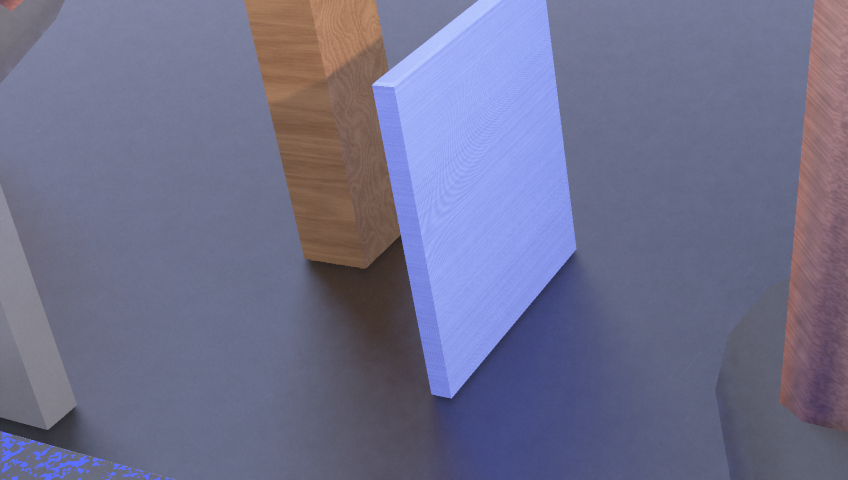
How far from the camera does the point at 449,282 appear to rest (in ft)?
6.571

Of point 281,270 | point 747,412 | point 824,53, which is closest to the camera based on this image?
point 824,53

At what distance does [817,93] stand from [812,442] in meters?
0.090

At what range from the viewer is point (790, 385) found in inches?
14.35

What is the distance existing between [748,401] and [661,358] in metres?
1.697

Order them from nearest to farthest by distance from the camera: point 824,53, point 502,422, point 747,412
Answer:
1. point 824,53
2. point 747,412
3. point 502,422

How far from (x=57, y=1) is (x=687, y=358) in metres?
1.764

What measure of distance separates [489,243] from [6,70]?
1.757 metres

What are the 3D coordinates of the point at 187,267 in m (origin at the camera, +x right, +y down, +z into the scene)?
(-0.436, 0.051, 2.547)

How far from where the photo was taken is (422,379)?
6.938 ft

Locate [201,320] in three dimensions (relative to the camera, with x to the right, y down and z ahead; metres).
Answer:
(-0.382, 0.138, 2.373)

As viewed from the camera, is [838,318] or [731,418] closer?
[838,318]

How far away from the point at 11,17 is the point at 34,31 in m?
0.034

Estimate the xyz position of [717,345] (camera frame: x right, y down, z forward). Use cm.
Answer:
(43.9, 15.8, 206.9)

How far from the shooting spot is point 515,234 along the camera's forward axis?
85.28 inches

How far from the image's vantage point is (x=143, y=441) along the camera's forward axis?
2090 millimetres

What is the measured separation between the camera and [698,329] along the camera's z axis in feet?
6.933

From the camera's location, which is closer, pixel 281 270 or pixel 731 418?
pixel 731 418

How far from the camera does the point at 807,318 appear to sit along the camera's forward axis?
34.6 cm

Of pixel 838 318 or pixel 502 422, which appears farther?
pixel 502 422

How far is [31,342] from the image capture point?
2.098 m

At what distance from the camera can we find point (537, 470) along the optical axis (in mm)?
1884
